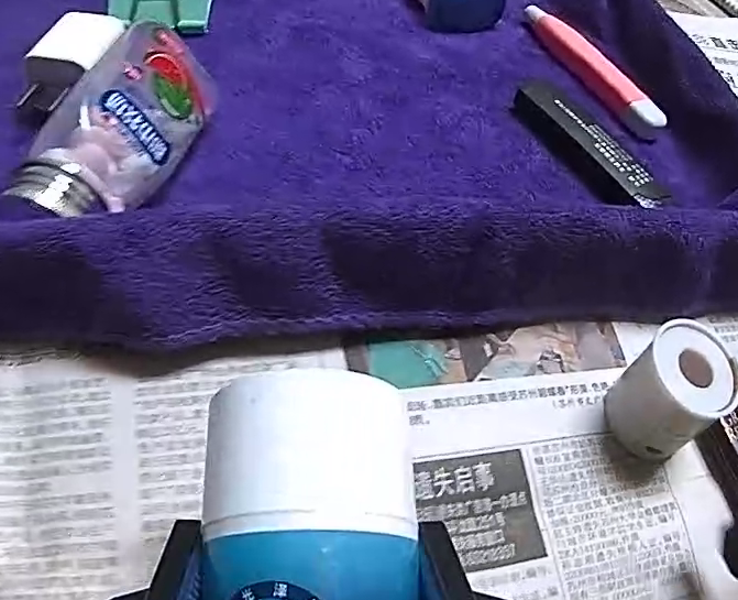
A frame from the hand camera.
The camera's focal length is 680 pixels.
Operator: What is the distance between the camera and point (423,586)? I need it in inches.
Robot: 3.7 in.
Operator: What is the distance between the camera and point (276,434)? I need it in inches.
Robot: 3.8 in.
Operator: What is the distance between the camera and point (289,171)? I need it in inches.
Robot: 8.4 in.
